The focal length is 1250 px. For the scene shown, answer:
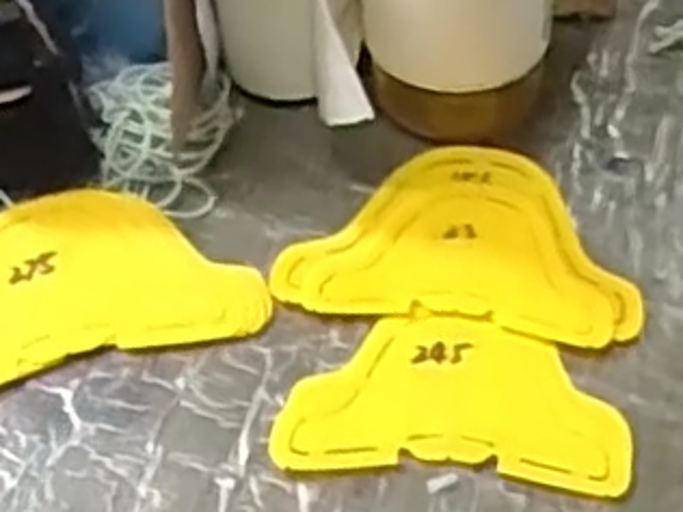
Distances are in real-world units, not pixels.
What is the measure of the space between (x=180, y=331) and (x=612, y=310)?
0.169 metres

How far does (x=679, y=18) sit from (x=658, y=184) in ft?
0.367

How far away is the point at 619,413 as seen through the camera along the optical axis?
1.500ft

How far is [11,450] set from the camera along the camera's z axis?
46.7 cm

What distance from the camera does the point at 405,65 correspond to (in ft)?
1.714

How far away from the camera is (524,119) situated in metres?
0.561

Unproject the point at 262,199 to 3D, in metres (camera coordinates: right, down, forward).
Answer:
(-0.034, -0.024, 0.538)

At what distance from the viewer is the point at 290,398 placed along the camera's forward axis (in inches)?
18.42

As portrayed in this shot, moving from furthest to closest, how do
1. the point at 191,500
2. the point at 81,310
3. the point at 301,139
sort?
1. the point at 301,139
2. the point at 81,310
3. the point at 191,500

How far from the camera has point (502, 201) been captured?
1.717ft

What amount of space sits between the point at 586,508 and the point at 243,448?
126mm

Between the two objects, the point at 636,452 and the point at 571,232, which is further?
the point at 571,232

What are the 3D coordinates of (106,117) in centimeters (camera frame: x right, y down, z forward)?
(-10.6, -6.2, 56.4)

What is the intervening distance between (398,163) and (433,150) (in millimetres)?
17

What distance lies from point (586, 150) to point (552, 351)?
11.1cm

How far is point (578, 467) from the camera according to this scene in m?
0.444

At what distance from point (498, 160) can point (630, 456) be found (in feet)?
0.507

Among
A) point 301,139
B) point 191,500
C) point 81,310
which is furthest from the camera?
point 301,139

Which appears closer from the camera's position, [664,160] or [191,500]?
[191,500]

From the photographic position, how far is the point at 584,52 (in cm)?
59.2

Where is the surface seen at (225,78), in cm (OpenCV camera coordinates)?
(-5.3, -8.2, 57.7)

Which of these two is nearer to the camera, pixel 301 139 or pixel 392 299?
pixel 392 299

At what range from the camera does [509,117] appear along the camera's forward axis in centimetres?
56.3
